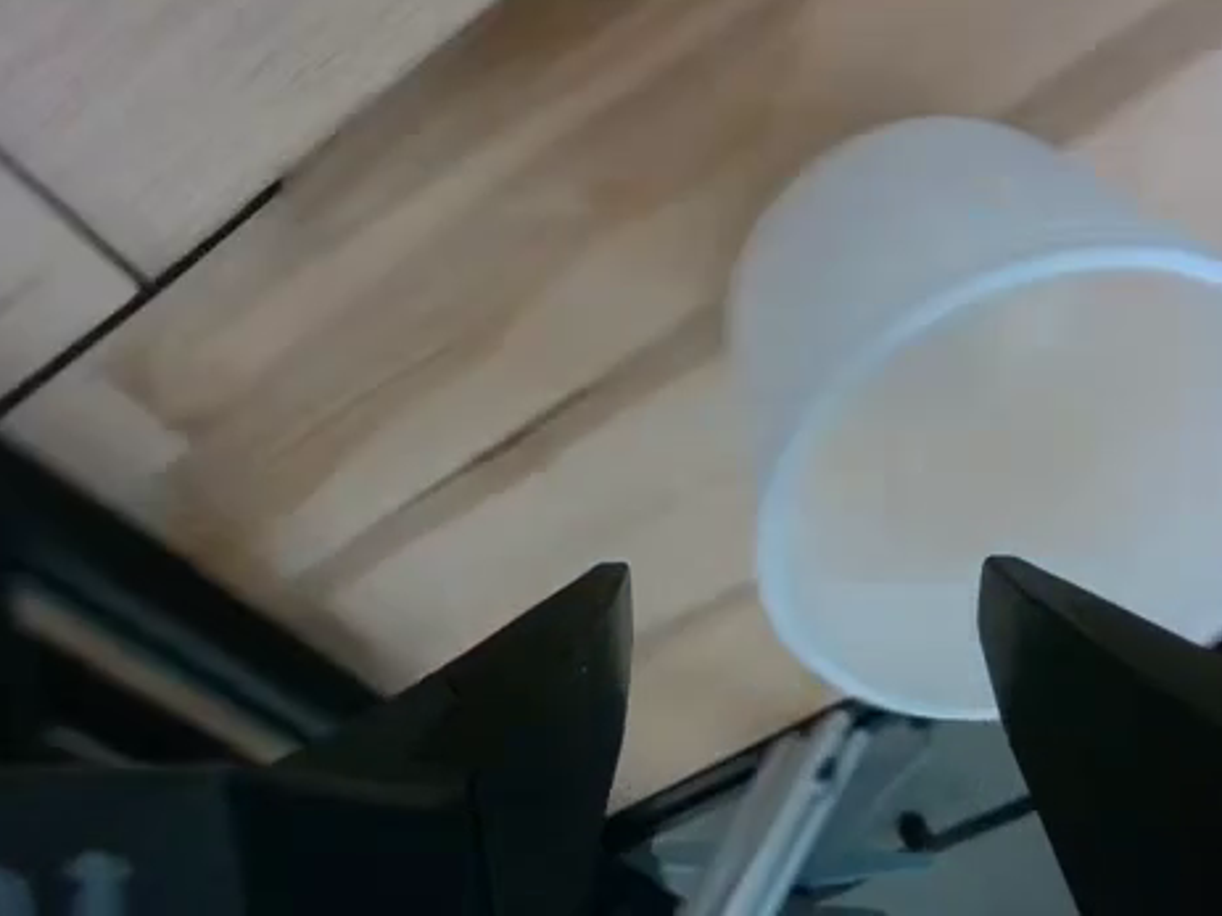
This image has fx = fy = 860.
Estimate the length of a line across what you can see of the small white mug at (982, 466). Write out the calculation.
Actual span: about 8.0 cm
Opposite edges: (796, 654), (1201, 248)
Span in pixels = sqrt((1201 - 796)^2 + (654 - 248)^2) = 573 px
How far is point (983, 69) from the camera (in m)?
0.18
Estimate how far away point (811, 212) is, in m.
0.16
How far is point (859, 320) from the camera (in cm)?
11.3
